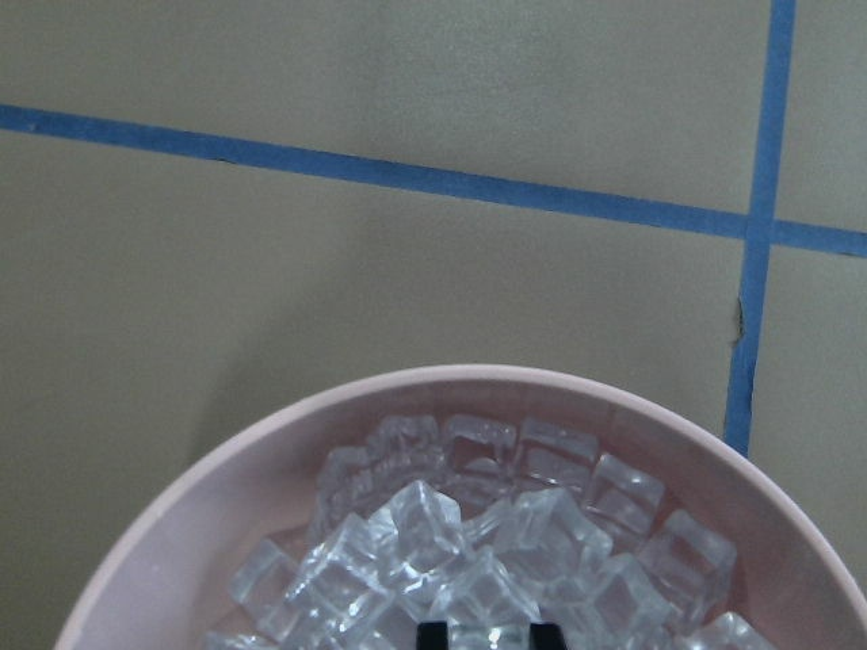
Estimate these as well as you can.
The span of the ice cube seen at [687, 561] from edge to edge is 2.8 cm.
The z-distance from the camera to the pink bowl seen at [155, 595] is 16.5 cm.
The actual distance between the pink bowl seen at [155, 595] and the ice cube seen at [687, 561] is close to 14.9 cm.
